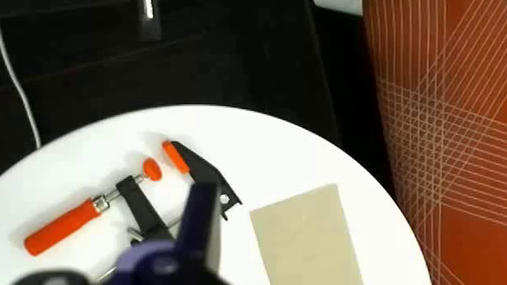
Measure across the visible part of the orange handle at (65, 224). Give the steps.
Real span ≈ 7.8 cm
Edge pixels: (27, 249), (94, 206)
Span in pixels = √((94 − 27)² + (249 − 206)²) = 80 px
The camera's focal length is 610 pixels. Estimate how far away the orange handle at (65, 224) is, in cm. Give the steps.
Depth = focal length × real span / span in pixels = 610 × 7.8 / 80 = 59.5 cm
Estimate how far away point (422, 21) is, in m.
1.002
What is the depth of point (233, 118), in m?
0.659
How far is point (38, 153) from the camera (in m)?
0.618
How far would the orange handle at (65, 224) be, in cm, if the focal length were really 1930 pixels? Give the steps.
Depth = focal length × real span / span in pixels = 1930 × 7.8 / 80 = 188.2 cm
